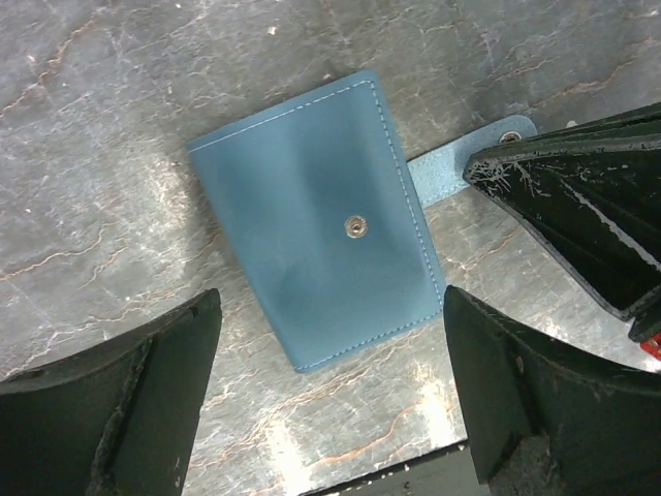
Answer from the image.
In the pointing direction, the distance still to close between the jaws and the closed blue card holder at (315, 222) is 1 inch.
